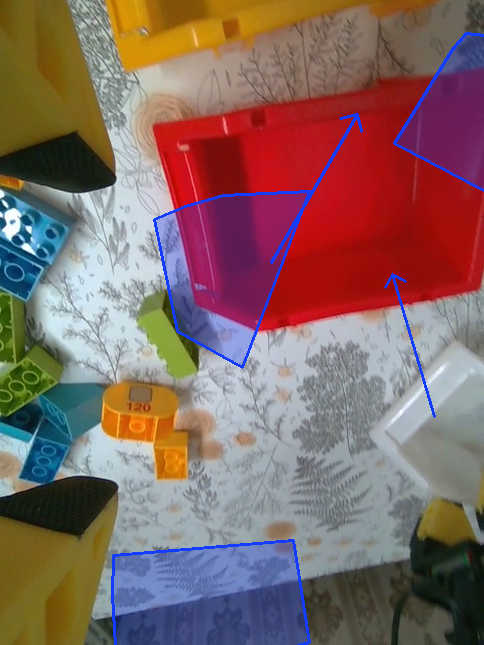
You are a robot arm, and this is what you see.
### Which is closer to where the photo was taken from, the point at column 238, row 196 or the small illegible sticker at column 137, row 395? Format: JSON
{"value": "point at column 238, row 196"}

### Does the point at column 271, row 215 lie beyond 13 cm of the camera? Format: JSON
{"value": true}

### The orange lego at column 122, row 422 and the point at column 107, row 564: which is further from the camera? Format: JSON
{"value": "point at column 107, row 564"}

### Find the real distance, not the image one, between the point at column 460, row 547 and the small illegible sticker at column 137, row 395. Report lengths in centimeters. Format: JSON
{"value_cm": 27.6}

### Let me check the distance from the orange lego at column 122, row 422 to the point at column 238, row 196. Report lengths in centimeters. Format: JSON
{"value_cm": 20.2}

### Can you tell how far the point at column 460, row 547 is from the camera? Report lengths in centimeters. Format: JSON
{"value_cm": 28.9}

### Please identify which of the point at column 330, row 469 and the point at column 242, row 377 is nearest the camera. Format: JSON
{"value": "point at column 242, row 377"}

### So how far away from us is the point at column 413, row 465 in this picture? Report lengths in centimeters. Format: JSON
{"value_cm": 34.8}

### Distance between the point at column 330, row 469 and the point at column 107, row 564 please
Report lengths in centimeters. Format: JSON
{"value_cm": 31.8}

